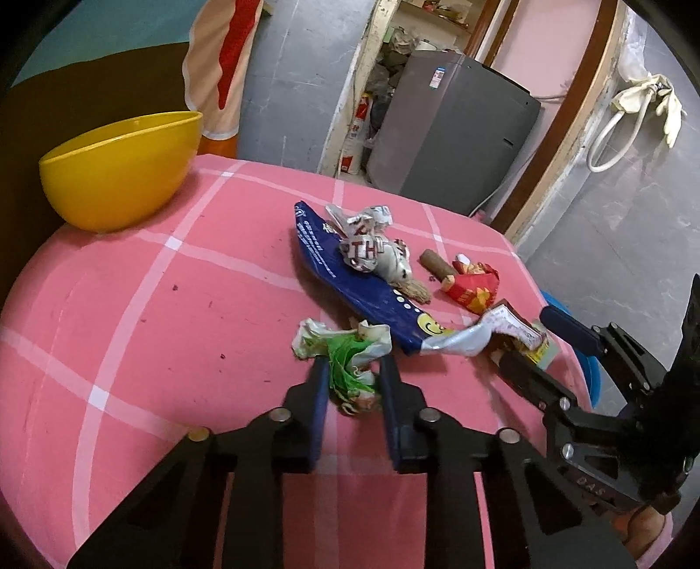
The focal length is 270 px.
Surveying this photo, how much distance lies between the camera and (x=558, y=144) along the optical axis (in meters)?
0.594

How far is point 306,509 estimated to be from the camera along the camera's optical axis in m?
0.079

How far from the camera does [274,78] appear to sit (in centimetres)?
42.3

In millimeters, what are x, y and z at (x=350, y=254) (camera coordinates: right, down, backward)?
(-1, -23, -152)

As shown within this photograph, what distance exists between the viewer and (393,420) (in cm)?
7.9

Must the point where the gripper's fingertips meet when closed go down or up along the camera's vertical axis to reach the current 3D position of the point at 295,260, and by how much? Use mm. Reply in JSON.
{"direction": "up", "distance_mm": 58}

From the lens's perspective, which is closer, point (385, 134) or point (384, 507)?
point (384, 507)

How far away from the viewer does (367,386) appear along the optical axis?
111 mm

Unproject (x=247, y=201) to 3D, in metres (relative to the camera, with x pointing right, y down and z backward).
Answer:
(-0.082, -0.074, -0.192)

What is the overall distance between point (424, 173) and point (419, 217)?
885 mm

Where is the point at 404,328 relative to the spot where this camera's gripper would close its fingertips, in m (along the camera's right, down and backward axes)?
(0.027, -0.018, -0.004)

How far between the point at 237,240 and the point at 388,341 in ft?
0.383

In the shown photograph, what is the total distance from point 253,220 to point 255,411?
13.4 cm

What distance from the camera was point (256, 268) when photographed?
0.155 meters

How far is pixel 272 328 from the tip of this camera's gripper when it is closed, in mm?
44

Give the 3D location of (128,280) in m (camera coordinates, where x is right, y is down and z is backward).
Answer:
(-0.124, -0.008, -0.111)

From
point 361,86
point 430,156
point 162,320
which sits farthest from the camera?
point 430,156

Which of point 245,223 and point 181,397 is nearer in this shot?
point 181,397

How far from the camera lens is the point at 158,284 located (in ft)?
0.393

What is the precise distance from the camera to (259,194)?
203 mm

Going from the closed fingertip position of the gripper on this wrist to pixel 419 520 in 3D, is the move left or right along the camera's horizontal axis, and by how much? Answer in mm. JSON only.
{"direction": "right", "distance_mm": 30}

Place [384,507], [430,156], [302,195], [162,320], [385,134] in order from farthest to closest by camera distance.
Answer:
[385,134]
[430,156]
[302,195]
[162,320]
[384,507]

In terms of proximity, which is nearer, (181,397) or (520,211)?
(181,397)

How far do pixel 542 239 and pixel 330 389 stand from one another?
1.059 metres

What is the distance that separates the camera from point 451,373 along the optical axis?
0.150m

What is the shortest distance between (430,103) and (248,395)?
1.132m

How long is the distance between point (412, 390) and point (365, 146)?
1592 mm
